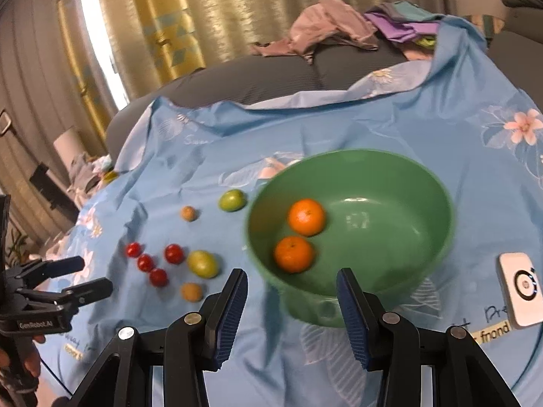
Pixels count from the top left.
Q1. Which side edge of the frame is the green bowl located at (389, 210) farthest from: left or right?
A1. left

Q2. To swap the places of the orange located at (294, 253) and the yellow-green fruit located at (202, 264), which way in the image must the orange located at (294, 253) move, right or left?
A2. left

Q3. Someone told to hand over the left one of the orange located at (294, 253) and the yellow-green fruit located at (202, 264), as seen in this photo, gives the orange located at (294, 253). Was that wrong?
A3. yes

